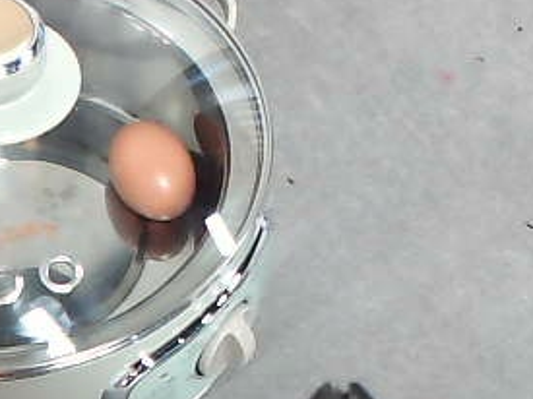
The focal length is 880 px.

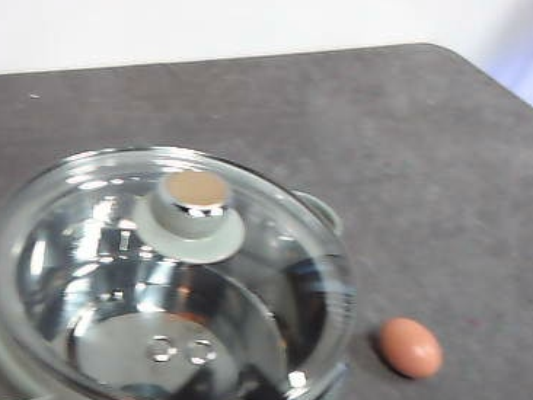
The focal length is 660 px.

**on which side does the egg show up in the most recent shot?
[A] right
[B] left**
[A] right

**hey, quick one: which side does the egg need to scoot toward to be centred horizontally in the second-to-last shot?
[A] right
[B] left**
[A] right

